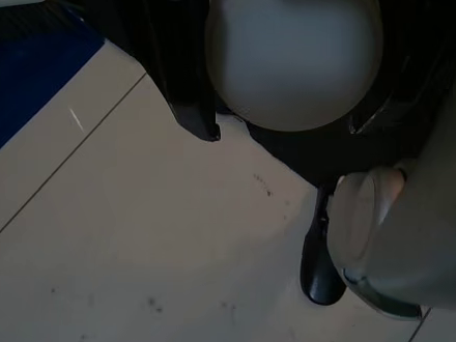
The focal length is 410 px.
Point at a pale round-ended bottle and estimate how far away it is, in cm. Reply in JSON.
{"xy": [291, 38], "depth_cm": 7.4}
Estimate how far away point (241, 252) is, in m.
0.59
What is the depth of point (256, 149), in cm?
63.3
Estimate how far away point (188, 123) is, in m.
0.09
